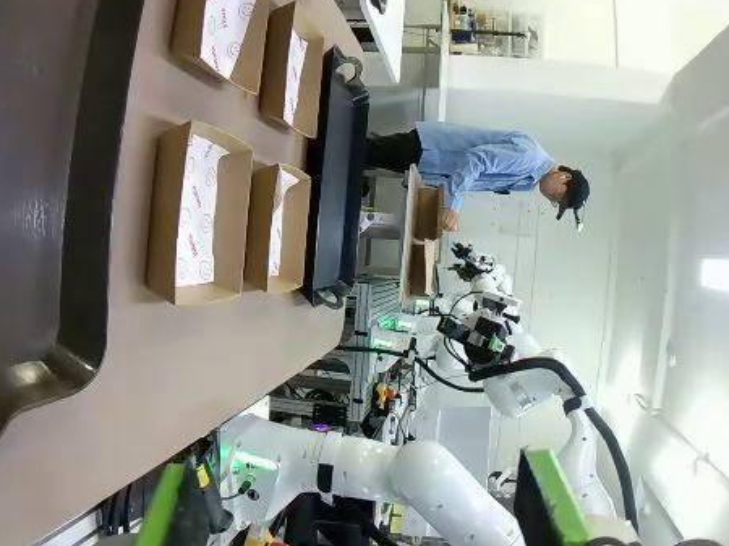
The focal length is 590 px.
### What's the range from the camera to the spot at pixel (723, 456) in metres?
Estimated at 2.71 meters.

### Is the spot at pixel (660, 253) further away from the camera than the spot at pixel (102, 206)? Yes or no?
Yes

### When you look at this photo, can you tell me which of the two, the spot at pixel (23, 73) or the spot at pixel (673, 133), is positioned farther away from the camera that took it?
The spot at pixel (673, 133), I'd say.

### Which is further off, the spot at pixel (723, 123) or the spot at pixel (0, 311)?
My answer is the spot at pixel (723, 123).

